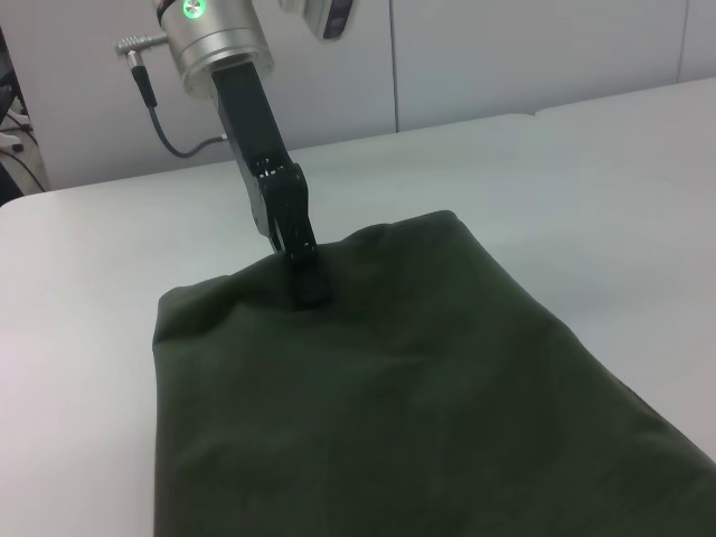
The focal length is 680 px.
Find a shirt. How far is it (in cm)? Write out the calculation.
Position in the image: (392, 392)
Edges: (157, 373), (611, 373)
Apparent span = 611 - 157 = 454 px
True span ~ 25.2 cm
Distance = focal length * true span / apparent span = 680 * 25.2 / 454 = 37.7 cm
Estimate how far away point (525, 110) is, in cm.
85.4
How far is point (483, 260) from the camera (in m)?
0.462
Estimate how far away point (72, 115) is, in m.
0.721
